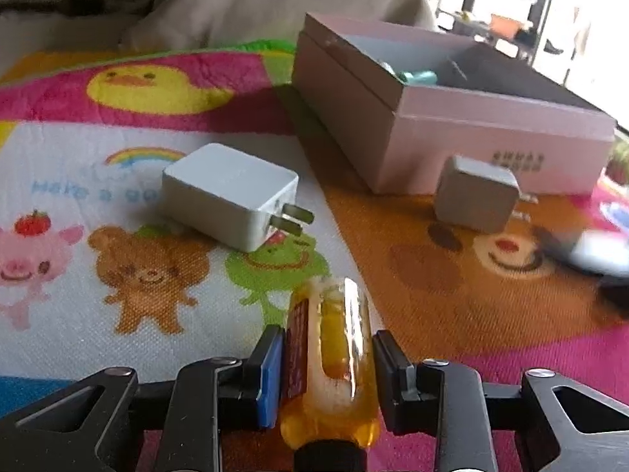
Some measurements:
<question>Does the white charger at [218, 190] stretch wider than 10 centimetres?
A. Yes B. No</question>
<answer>B</answer>
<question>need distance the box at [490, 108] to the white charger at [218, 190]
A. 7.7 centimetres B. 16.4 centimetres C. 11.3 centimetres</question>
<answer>B</answer>
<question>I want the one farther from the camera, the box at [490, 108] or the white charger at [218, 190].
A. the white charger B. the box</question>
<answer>B</answer>
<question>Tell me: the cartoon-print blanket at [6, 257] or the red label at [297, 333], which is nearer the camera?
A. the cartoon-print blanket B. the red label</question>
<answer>B</answer>
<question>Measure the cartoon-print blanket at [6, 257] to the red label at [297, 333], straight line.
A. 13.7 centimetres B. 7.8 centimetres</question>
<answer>A</answer>
